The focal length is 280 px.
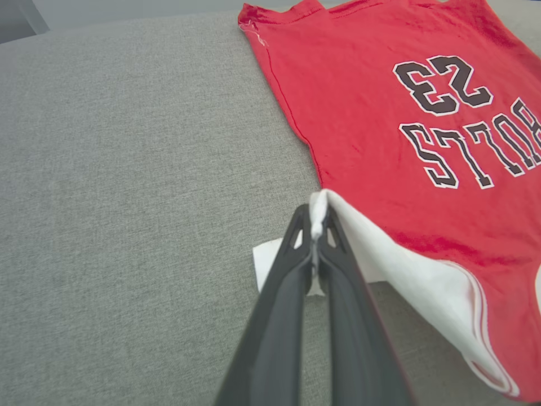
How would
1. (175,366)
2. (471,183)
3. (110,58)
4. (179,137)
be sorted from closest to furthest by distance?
(175,366) < (471,183) < (179,137) < (110,58)

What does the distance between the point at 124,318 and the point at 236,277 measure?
65 millimetres

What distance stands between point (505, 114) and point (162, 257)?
302 millimetres

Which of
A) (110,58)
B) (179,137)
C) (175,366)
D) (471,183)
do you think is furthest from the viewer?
(110,58)

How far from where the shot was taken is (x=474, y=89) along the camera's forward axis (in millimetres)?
232

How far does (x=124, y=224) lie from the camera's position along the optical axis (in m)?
0.191

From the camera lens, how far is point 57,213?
19.7cm

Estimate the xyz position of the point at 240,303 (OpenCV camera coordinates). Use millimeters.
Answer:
(-17, 59, 166)

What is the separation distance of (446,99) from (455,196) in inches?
4.05

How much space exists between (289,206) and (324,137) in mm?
67

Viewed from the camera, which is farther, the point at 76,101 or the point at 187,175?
the point at 76,101

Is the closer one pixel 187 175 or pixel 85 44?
pixel 187 175

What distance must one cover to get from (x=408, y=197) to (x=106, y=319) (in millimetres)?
203

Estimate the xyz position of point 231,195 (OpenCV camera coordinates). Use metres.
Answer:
(-0.026, -0.006, 0.198)

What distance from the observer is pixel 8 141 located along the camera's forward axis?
0.232 m

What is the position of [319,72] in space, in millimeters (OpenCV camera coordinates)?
(47, -125, 255)

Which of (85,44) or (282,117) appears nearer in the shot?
(282,117)

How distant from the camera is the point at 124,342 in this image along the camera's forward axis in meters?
0.159

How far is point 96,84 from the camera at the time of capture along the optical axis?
0.263 meters

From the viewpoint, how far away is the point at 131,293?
0.171m

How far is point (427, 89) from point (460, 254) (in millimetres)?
158

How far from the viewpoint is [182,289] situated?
170mm

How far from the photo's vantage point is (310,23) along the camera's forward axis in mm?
292
